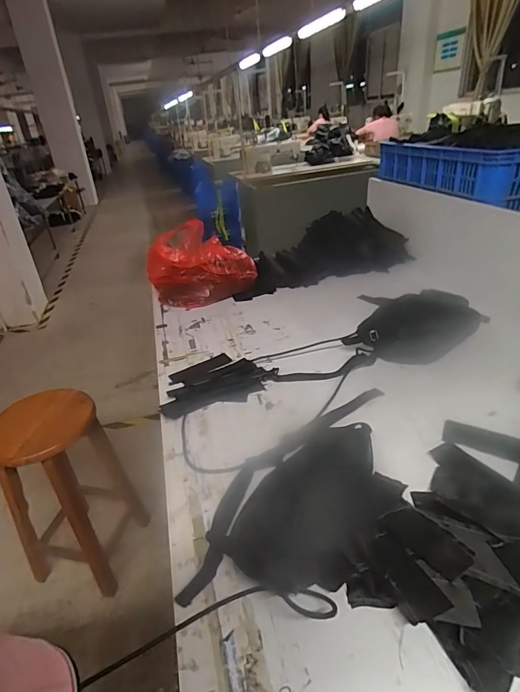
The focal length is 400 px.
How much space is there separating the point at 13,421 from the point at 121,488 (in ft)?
1.57

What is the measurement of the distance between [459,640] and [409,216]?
1.23 m

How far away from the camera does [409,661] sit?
42.7 centimetres

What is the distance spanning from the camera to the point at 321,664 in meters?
0.43

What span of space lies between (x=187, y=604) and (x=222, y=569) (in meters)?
0.06

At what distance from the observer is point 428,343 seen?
0.88 metres

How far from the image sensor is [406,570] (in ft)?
1.61

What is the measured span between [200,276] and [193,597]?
904 mm

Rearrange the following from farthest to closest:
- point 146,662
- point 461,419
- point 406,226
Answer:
point 406,226 → point 146,662 → point 461,419

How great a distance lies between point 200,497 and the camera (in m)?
0.62

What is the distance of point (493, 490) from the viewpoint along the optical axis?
58.4 cm

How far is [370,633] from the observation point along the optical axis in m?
0.45

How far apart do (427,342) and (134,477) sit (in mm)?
1211

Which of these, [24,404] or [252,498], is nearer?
[252,498]

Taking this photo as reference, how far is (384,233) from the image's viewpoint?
55.59 inches

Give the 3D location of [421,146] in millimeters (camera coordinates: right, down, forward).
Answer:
(507, -634, 1274)

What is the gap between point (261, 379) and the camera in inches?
34.05

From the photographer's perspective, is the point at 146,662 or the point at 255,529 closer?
the point at 255,529

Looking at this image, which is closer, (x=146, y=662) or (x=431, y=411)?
(x=431, y=411)

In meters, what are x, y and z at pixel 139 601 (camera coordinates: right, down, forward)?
(-0.384, 0.804, 1.261)

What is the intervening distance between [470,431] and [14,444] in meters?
1.04

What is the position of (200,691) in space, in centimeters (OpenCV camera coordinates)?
(-6.3, 35.3, 41.5)

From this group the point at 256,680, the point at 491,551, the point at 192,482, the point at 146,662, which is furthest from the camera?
the point at 146,662
